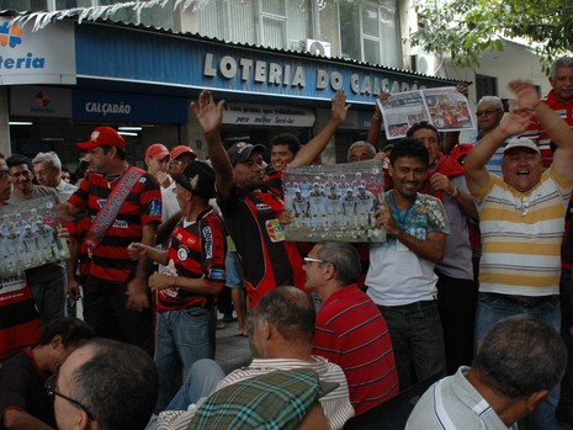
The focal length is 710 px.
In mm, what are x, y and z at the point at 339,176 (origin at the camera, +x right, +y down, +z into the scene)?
(317, -229, 4259)

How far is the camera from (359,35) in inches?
712

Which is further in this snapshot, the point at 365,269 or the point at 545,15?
the point at 545,15

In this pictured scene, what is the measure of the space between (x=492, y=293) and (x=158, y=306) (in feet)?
7.15

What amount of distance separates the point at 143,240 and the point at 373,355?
7.60ft

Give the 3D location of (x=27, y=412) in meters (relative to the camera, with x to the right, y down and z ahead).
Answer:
(-1.22, 0.93, 3.36)

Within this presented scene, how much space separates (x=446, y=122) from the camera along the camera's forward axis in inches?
221

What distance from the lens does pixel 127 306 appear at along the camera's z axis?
5108 mm

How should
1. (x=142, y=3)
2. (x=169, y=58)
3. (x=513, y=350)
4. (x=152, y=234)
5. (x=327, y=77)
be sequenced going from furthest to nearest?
(x=327, y=77), (x=169, y=58), (x=152, y=234), (x=142, y=3), (x=513, y=350)

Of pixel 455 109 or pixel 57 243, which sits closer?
pixel 57 243

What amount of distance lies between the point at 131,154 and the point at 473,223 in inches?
345

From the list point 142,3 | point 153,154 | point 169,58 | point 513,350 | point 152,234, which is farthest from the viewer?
point 169,58

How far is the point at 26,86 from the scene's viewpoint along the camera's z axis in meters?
10.0

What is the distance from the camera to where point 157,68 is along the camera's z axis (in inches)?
427

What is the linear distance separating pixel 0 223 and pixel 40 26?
16.1 feet

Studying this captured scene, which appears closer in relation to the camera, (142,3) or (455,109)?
(142,3)

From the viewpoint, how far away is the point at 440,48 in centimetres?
1733

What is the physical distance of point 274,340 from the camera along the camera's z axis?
291 cm

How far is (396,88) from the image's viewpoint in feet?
55.1

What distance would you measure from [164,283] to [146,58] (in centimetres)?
686

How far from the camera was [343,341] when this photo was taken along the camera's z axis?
355cm

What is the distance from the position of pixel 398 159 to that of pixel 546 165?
5.99 ft

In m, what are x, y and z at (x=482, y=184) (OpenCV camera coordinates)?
(1.23, -0.19, 4.47)
